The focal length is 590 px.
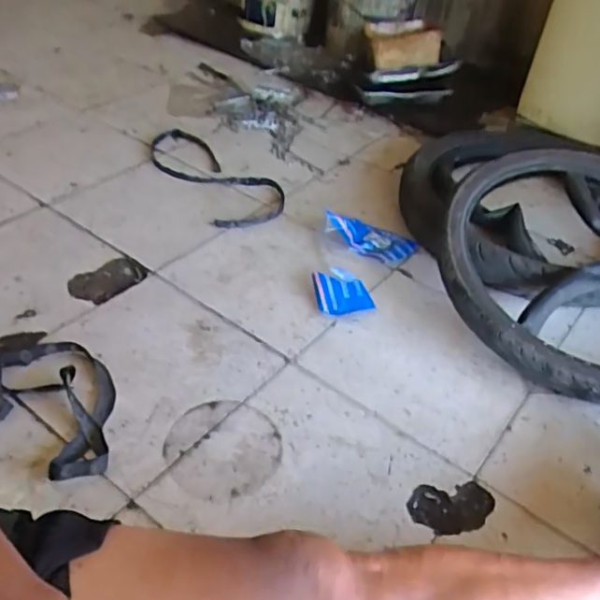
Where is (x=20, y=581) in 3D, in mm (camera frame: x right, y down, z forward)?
(-120, 121, 254)

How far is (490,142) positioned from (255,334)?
0.730 meters

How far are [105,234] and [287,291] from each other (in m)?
0.354

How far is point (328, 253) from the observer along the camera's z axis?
109.8 centimetres

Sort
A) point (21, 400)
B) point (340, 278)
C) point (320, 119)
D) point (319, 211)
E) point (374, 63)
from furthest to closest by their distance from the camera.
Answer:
point (374, 63), point (320, 119), point (319, 211), point (340, 278), point (21, 400)

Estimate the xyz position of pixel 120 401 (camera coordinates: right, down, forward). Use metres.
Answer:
(-0.241, 0.136, 0.794)

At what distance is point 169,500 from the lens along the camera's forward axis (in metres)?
0.682

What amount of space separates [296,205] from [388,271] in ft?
0.759

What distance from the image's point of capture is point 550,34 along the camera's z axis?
60.22 inches

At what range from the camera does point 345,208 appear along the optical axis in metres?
1.257

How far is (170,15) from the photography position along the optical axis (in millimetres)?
2003

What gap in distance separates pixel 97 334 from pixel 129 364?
3.20 inches

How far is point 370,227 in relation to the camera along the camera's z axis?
1100mm

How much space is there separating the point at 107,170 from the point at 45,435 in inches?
25.98

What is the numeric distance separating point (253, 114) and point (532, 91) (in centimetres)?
80.5

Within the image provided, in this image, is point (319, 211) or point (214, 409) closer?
point (214, 409)

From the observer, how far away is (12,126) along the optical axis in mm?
1378

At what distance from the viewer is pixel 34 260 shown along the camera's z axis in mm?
1009

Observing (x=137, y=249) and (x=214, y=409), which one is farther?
(x=137, y=249)

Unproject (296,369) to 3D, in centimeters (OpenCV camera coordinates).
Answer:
(-0.5, 10.1, 85.8)

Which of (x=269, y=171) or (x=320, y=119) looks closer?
(x=269, y=171)

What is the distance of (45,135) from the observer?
1329 millimetres

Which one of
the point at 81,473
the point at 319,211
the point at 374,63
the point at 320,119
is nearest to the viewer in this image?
the point at 81,473
